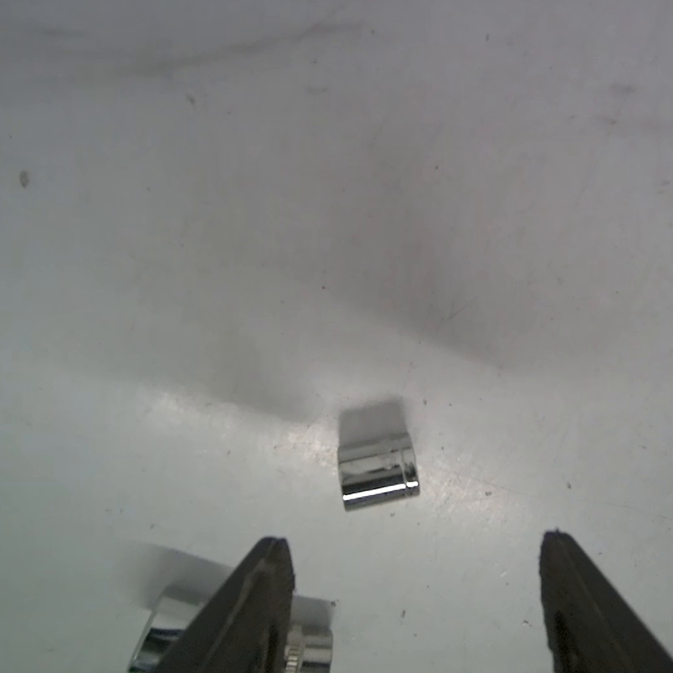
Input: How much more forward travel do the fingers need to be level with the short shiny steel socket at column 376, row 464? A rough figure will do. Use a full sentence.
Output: The along-axis distance from the fingertips to the short shiny steel socket at column 376, row 464 works out to 3 cm.
